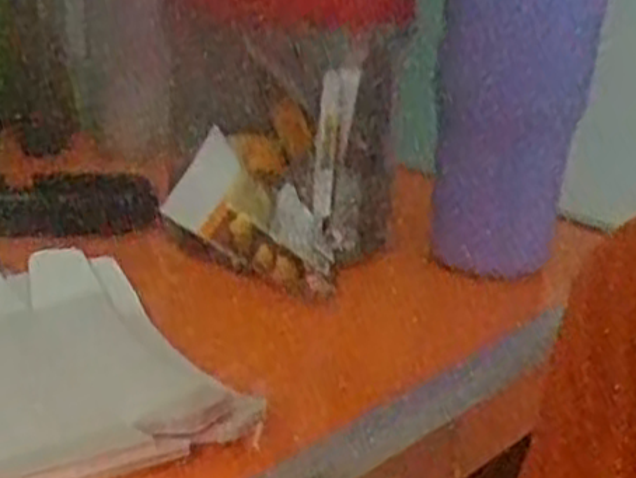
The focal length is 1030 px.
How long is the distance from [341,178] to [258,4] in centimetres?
10.2

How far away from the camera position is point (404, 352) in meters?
0.627

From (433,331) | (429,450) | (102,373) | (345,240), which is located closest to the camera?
(429,450)

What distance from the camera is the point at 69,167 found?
24.42 inches

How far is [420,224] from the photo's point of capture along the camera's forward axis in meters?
0.612

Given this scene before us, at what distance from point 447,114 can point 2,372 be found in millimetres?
286

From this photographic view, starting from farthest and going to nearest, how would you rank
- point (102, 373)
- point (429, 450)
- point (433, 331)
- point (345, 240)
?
point (433, 331) > point (345, 240) > point (102, 373) > point (429, 450)

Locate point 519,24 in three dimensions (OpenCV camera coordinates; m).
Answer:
(0.117, -0.124, 0.601)

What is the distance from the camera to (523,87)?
62.3 cm

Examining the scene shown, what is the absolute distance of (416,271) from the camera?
2.030ft

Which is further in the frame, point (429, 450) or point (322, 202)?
point (322, 202)

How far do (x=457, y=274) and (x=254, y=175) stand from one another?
17.3cm

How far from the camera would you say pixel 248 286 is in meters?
0.525

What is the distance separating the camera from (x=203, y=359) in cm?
53.0

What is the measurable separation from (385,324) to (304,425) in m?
0.077

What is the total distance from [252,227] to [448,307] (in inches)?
6.77

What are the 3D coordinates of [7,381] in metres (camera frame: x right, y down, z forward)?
(-0.148, 0.068, 0.489)

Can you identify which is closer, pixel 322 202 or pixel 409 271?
pixel 322 202

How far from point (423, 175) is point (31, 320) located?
0.242m

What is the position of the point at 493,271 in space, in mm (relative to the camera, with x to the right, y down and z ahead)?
(112, 21, 654)

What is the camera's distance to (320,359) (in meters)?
0.590

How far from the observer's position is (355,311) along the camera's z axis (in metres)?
0.590

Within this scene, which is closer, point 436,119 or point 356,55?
point 356,55
